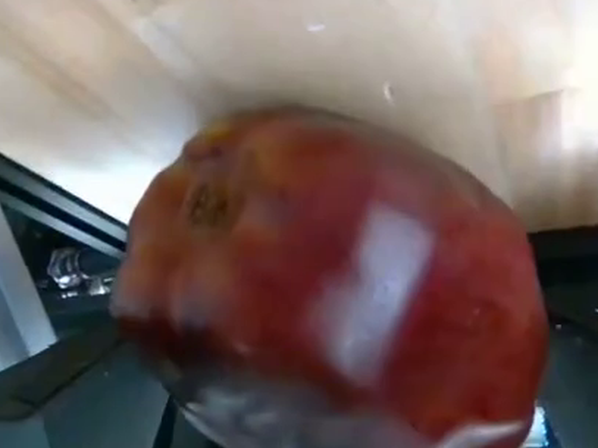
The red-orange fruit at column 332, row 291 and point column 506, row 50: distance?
4.1 centimeters
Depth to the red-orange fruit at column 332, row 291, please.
6.1 centimeters
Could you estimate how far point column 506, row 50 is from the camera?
6.5 centimeters
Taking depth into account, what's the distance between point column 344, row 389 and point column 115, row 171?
6.9 centimeters
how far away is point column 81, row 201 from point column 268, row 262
7.5 centimeters
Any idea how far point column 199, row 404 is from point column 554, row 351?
6.5 centimeters
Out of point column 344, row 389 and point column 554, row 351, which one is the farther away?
point column 554, row 351
